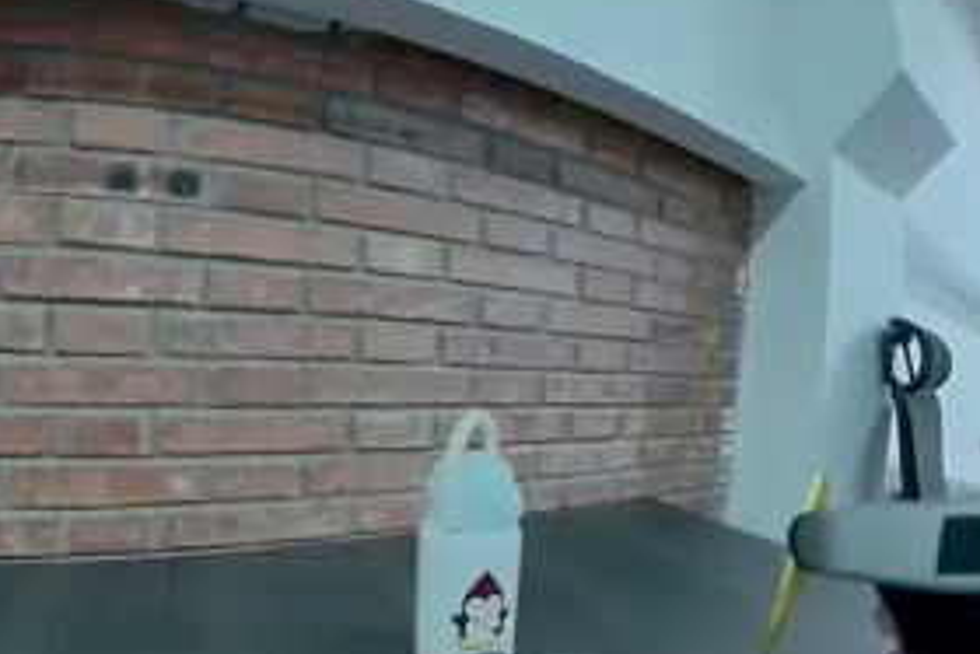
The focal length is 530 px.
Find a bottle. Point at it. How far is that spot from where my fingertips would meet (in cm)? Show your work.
Where the fingertips would meet: pixel (549, 641), depth ~ 11.0 cm
Bottle: pixel (470, 554), depth ~ 39.3 cm
Forward = object depth - fingertip depth = 39.3 - 11.0 = 28.3 cm
Right of the fingertips ~ -4.1 cm
Down from the fingertips ~ 6.5 cm
Distance = sqrt(forward**2 + right**2 + down**2) = sqrt(28.3**2 + (-4.1)**2 + 6.5**2) = 29.3 cm
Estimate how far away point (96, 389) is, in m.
0.501
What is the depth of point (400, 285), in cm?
68.4
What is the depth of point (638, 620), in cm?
52.0
